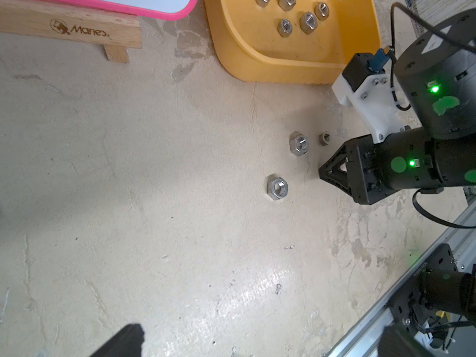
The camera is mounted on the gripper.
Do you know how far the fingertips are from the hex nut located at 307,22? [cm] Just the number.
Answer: 39.0
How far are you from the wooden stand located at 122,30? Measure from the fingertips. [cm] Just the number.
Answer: 23.1
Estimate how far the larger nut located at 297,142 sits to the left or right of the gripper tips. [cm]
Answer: right 4.4
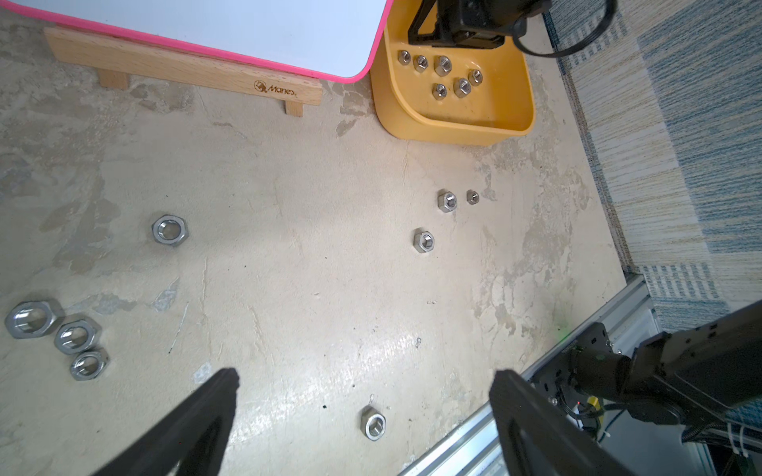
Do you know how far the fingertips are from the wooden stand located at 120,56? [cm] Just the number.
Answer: 26.4
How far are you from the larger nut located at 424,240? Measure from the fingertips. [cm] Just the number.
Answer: 26.3
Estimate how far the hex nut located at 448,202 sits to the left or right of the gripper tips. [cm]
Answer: right 11.1
